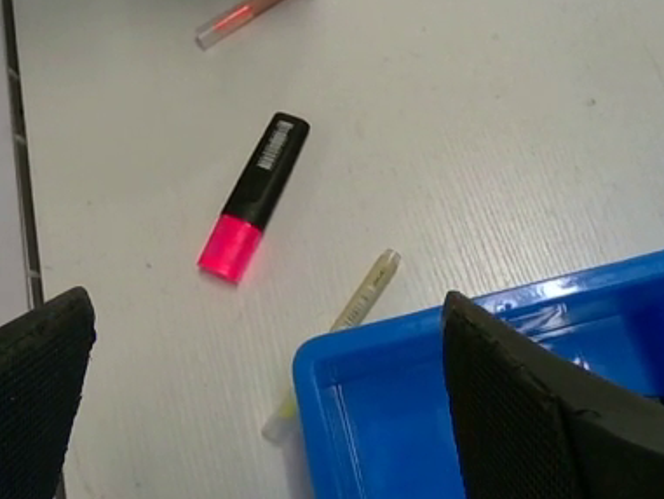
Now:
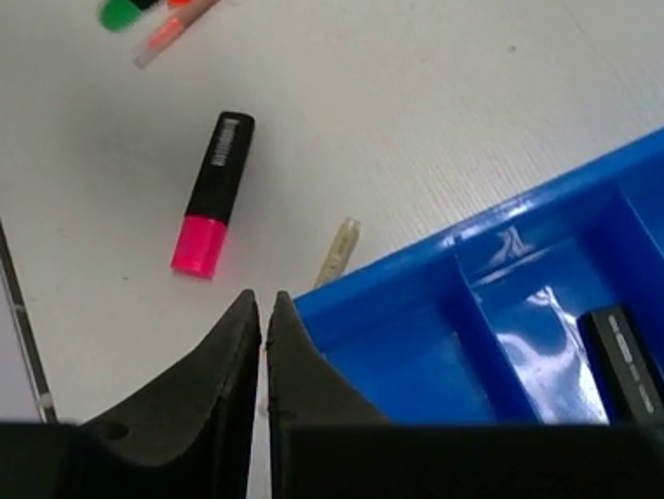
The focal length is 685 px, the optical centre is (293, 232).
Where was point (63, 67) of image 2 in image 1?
[122, 33]
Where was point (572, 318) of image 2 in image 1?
hidden
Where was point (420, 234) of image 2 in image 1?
[461, 283]
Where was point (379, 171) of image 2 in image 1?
[429, 205]
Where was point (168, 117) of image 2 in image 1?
[220, 106]
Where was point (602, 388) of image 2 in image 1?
hidden
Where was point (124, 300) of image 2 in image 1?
[143, 289]
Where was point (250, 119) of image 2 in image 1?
[305, 125]
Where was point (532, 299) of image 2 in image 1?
hidden
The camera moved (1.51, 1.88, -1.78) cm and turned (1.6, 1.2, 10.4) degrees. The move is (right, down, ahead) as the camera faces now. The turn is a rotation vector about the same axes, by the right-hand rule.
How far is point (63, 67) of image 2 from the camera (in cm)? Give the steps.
Match in image 1: (122, 33)
Lens distortion: small
With the camera's turn undone = (122, 33) rotated by (-1.6, -1.2, -10.4) degrees = (77, 88)
Shift in y = 88 − 67 = 21 px
Pixels from centre = 88 − 232 = -144 px
Depth = (focal length × move down − pixels from centre × move ahead) / shift = (685 × 1.88 − (-144) × (-1.78)) / 21 = (1287.8 − 256.32) / 21 = 1031.48 / 21 = 49.1 cm
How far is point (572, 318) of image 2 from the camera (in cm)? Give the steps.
Match in image 1: hidden, so can't triangulate
Depth by eye ≈ 35.4 cm
